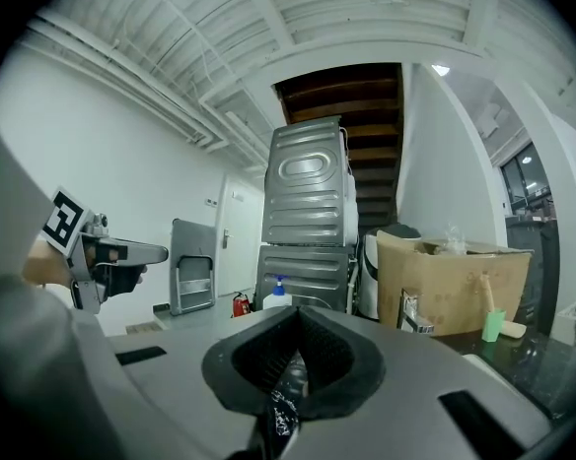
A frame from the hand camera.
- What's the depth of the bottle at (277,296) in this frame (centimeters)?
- around 37.4 centimeters
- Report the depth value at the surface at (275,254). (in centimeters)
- around 81.5 centimeters
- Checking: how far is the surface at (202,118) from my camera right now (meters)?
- around 1.432 meters
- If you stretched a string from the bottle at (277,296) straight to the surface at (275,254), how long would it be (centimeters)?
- around 44.4 centimeters
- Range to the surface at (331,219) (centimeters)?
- around 72.4 centimeters
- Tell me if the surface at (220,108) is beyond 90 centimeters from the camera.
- yes
